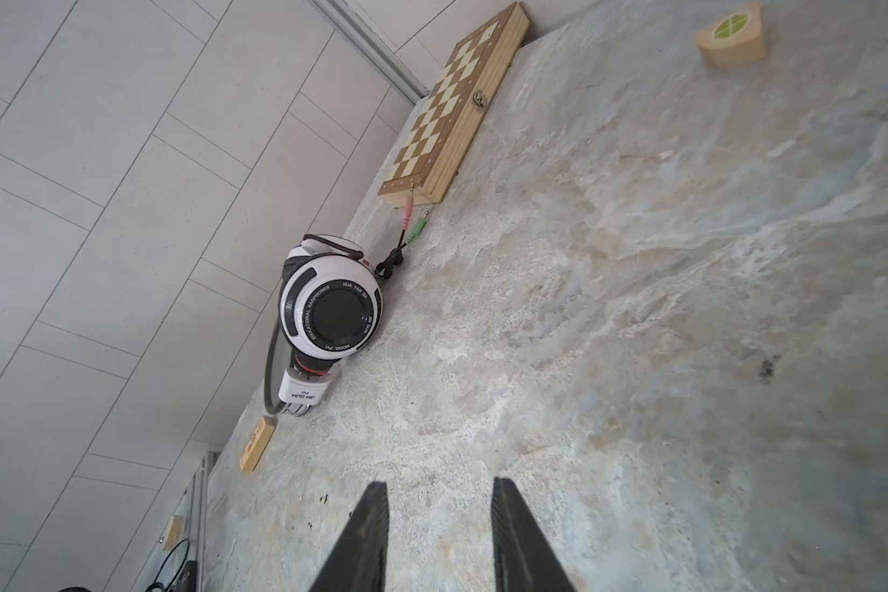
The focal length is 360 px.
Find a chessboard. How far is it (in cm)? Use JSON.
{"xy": [430, 156], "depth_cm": 40.6}
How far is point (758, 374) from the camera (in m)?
0.139
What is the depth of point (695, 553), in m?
0.130
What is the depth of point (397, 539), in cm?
23.8
